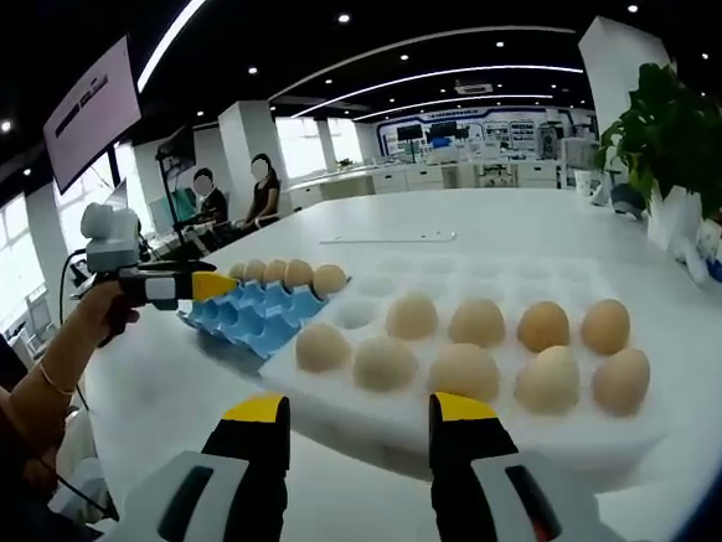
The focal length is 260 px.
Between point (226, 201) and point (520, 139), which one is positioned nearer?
point (226, 201)

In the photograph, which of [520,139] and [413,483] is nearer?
[413,483]

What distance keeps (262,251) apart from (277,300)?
39.6 centimetres

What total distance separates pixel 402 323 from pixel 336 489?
13.1 centimetres

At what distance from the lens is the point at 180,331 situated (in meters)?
0.331

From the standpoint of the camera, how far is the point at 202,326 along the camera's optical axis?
0.281 meters

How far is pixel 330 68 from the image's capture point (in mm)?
3358

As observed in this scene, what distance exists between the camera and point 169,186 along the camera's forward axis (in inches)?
58.80

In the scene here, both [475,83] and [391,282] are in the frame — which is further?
[475,83]

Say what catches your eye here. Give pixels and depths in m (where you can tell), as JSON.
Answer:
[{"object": "potted plant", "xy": [671, 140]}, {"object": "white tray", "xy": [541, 435], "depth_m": 0.090}]

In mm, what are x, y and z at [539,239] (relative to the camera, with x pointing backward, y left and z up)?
(-381, -312, 56)

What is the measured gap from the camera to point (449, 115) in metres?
5.772

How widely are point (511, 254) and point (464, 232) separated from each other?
0.140 m

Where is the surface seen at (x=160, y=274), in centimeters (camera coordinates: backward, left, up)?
(-20.8, 20.2, -0.3)

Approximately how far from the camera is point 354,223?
71.5cm

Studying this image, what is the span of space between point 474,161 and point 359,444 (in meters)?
2.991

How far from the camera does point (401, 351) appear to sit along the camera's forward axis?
163 millimetres

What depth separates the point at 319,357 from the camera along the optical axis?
0.583 ft
